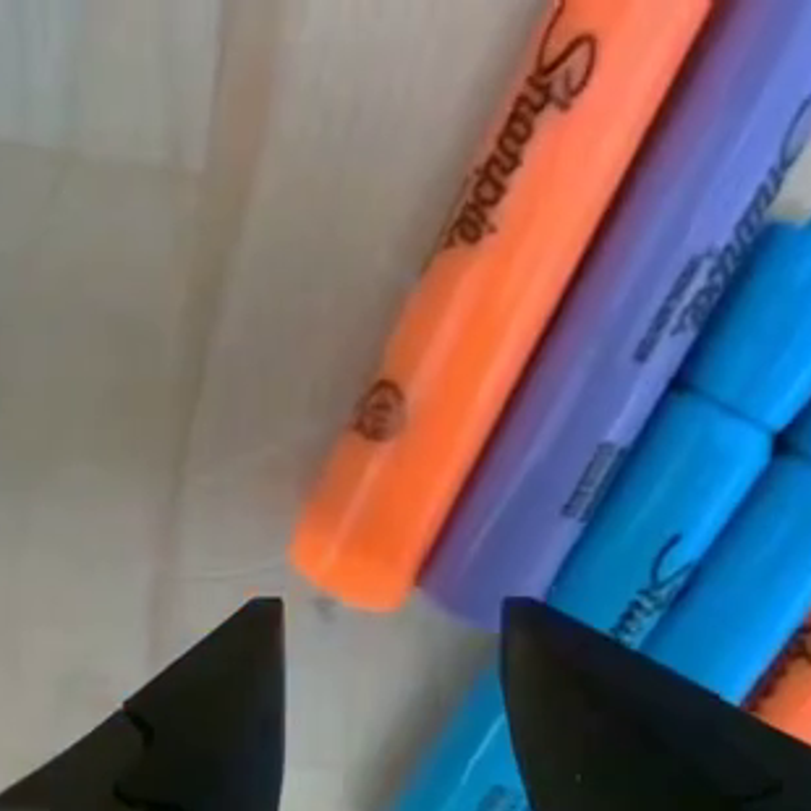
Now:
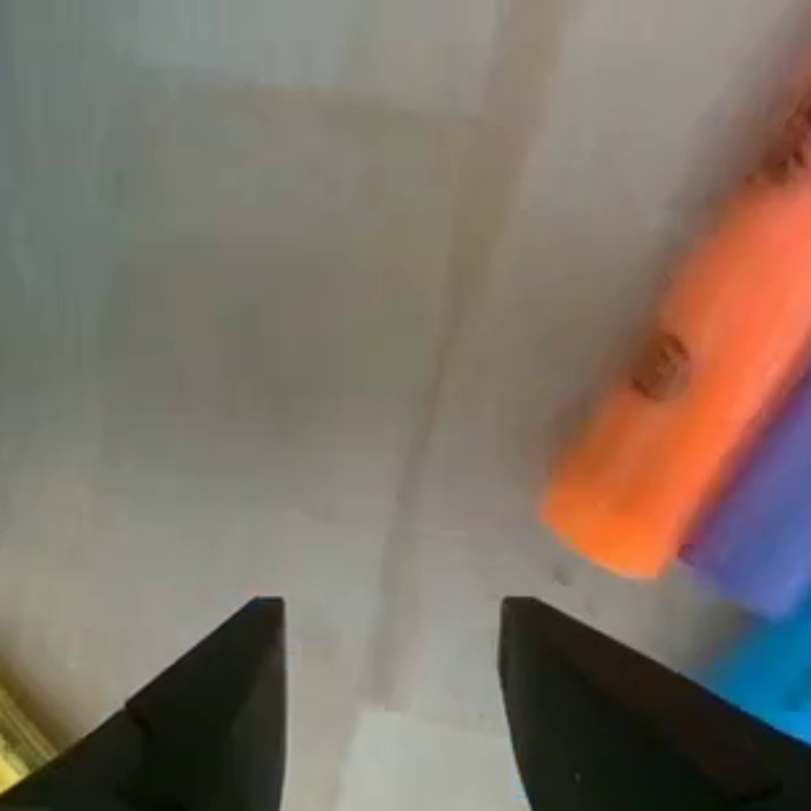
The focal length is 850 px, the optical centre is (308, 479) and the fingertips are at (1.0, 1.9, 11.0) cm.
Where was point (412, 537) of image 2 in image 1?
[174, 585]
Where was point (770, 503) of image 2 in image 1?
[487, 533]
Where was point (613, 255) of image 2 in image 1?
[339, 303]
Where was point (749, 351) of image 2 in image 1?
[457, 393]
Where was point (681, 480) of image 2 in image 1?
[409, 516]
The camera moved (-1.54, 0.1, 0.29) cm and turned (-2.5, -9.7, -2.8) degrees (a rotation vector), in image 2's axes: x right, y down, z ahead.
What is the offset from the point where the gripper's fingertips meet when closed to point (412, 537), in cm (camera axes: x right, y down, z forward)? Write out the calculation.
Same point in image 1: (174, 585)
Lens distortion: small
With the camera's turn undone = (174, 585) rotated by (2.5, 9.7, 2.8) degrees = (315, 543)
Shift in x = 315 - 412 = -97 px
Pixels from centre = 315 - 308 = 7 px
Depth = (focal length × move right - pixels from centre × move ahead) / shift = (850 × (-1.54) - 7 × 0.29) / (-97) = (-1309 - 2.03) / (-97) = -1311.03 / (-97) = 13.5 cm
Right of the camera = (x - centre x) × depth / focal length = (412 - 308) × 13.5 / 850 = 1.7 cm
Down from the camera = (y - centre y) × depth / focal length = (537 - 479) × 13.5 / 850 = 0.9 cm
From the fingertips = (right, down, depth) - fingertips = (1.7, 0.9, 13.5) - (1.0, 1.9, 11.0) = (0.7, -1.0, 2.5) cm
Between the fingers? no
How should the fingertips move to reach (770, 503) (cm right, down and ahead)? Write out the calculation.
Same point in image 1: (487, 533)
Lens distortion: small
With the camera's turn undone = (487, 533) rotated by (2.5, 9.7, 2.8) degrees = (642, 510)
Shift in x = 642 - 770 = -128 px
Pixels from centre = 642 - 308 = 334 px
Depth = (focal length × move right - pixels from centre × move ahead) / shift = (850 × (-1.54) - 334 × 0.29) / (-128) = (-1309 - 96.86) / (-128) = -1405.86 / (-128) = 11.0 cm
Right of the camera = (x - centre x) × depth / focal length = (770 - 308) × 11.0 / 850 = 6.0 cm
Down from the camera = (y - centre y) × depth / focal length = (503 - 479) × 11.0 / 850 = 0.3 cm
From the fingertips = (right, down, depth) - fingertips = (6.0, 0.3, 11.0) - (1.0, 1.9, 11.0) = (5.0, -1.6, 0.0) cm
Between the fingers? no
